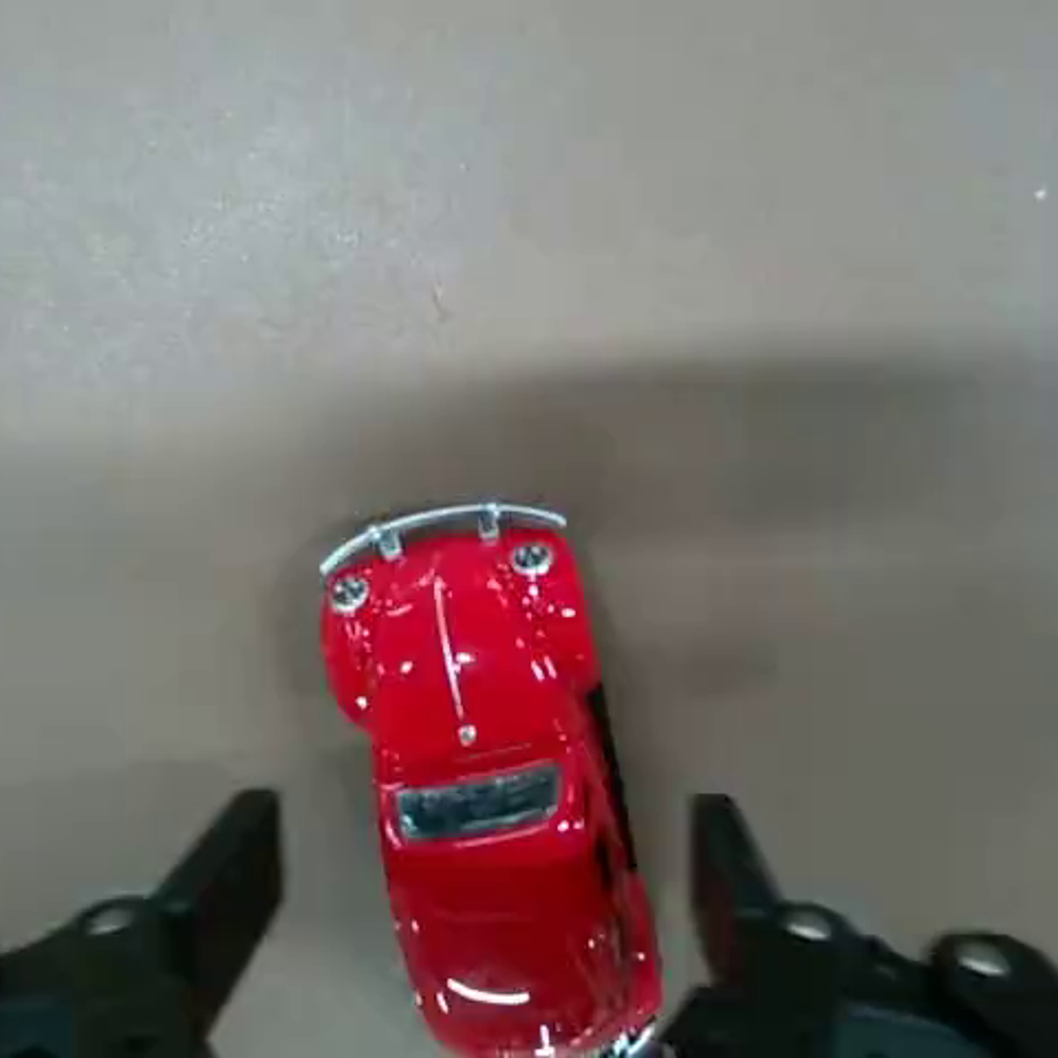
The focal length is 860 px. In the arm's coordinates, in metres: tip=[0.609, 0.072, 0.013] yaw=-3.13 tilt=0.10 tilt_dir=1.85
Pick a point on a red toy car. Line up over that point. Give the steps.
Red toy car: pixel (488, 816)
Going straight down, the gripper lands at: (489, 818)
Offset right in the picture: about 0.001 m
Offset up in the picture: about 0.014 m
Picture right, in the arm's axes = (cos(yaw), sin(yaw)) = (cos(-3.13), sin(-3.13)) = (-1.000, -0.012)
Picture up, in the arm's axes = (-sin(yaw), cos(yaw)) = (0.012, -1.000)
Move = offset right * picture right + offset up * picture up = 0.001 * (-1.000, -0.012) + 0.014 * (0.012, -1.000) = (-0.001, -0.014) m
New position = tip + move = (0.609, 0.072) + (-0.001, -0.014) = (0.608, 0.058) m
Distance to move = sqrt((-0.001)^2 + (-0.014)^2) = 0.014 m
Already lined up (within 0.02 m)? 0.014 < 0.02, so yes
